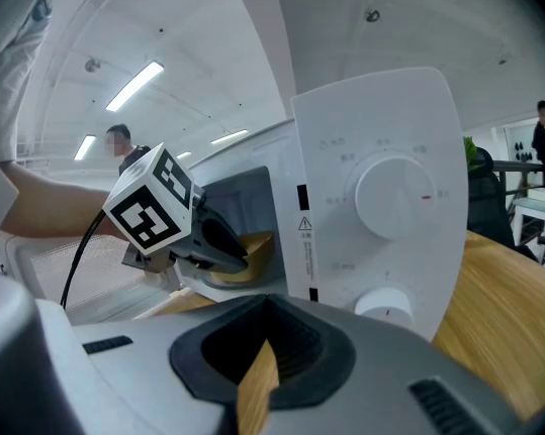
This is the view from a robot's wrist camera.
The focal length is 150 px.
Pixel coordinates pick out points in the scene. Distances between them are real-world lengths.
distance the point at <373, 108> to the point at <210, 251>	20.0 centimeters.
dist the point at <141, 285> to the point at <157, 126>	497.5 centimeters.
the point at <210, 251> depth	17.7 centimeters.
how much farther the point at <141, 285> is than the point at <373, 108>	18.1 centimeters.
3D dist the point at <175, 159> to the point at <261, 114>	507.1 centimeters.
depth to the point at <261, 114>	415.3 centimeters.
